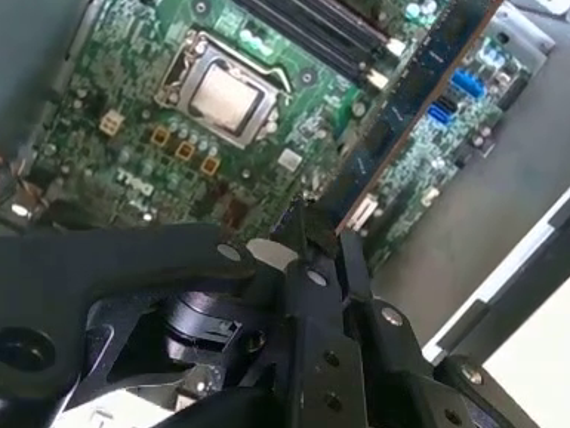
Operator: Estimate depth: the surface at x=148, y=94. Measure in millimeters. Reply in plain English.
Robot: The distance between the lens and the surface at x=148, y=94 is 382 mm.
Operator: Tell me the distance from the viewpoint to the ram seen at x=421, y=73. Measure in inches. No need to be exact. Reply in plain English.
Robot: The camera sees the ram seen at x=421, y=73 at a depth of 6 in.
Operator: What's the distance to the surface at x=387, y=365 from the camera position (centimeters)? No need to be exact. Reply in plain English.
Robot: From the viewpoint of this photo, the surface at x=387, y=365 is 10 cm away.
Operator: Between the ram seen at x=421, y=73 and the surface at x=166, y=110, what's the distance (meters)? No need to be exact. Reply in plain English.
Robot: The real-world distance between the ram seen at x=421, y=73 and the surface at x=166, y=110 is approximately 0.25 m.
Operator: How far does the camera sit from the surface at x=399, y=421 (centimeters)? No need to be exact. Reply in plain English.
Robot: Looking through the camera, the surface at x=399, y=421 is about 9 cm away.
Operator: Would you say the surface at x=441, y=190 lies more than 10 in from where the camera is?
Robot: yes
